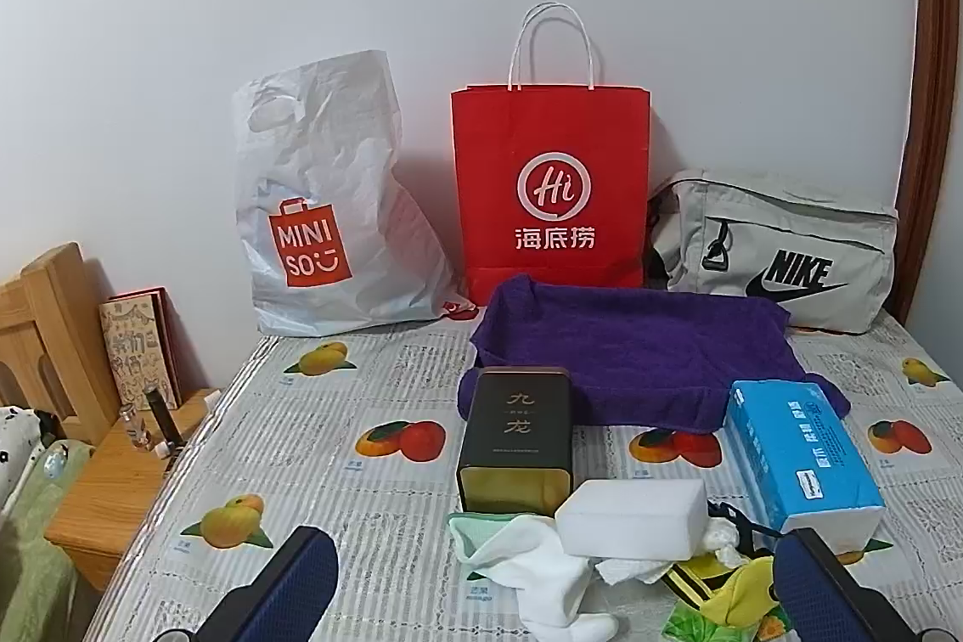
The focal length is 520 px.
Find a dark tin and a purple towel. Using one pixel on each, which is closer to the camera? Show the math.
Dark tin: pixel (517, 442), depth ≈ 36.7 cm
Purple towel: pixel (634, 352), depth ≈ 57.4 cm
Comparison: 36.7 < 57.4
Closer to the camera: dark tin
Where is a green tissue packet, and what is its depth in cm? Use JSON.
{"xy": [706, 633], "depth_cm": 27.8}
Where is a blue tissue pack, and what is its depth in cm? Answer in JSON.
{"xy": [804, 456], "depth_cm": 35.9}
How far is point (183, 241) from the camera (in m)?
0.667
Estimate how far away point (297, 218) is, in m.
0.485
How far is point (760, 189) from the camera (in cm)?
58.9
